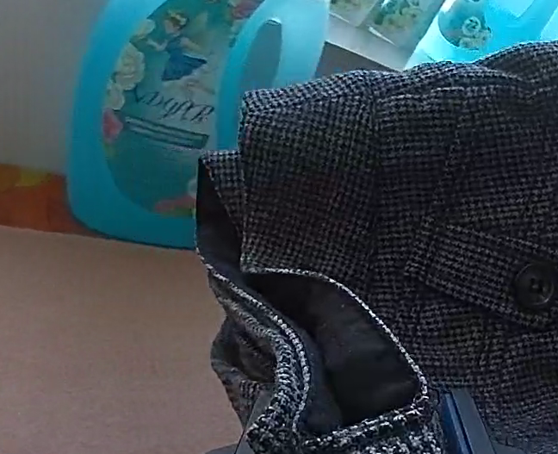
Quick one: depth of pixel (x=170, y=399)?
[A] 13.7 cm
[B] 65.7 cm
[C] 143.9 cm
[D] 30.0 cm
Answer:
[D] 30.0 cm
Is pixel (x=483, y=123) or is pixel (x=172, y=425) the farther one from the camera?
[A] pixel (x=483, y=123)
[B] pixel (x=172, y=425)
Answer:
[B] pixel (x=172, y=425)
Roughly how far is pixel (x=483, y=123) from pixel (x=170, y=399) in the actual scene?
[A] 9.3 cm
[B] 23.8 cm
[C] 14.9 cm
Answer:
[B] 23.8 cm
How far is pixel (x=418, y=19) from me, looking through this camera?
[A] 27.2 cm
[B] 6.2 cm
[C] 13.0 cm
[D] 56.9 cm
Answer:
[D] 56.9 cm
What's the camera depth reading for pixel (x=14, y=307)?
[A] 16.7 cm
[B] 54.5 cm
[C] 9.3 cm
[D] 30.2 cm
Answer:
[D] 30.2 cm
Estimate the distance from the camera to pixel (x=471, y=208).
[A] 63.8 cm
[B] 24.5 cm
[C] 39.5 cm
[D] 15.1 cm
Answer:
[D] 15.1 cm
What distance is pixel (x=473, y=158) from the camera at?
[A] 36.8 cm
[B] 23.6 cm
[C] 15.1 cm
Answer:
[C] 15.1 cm
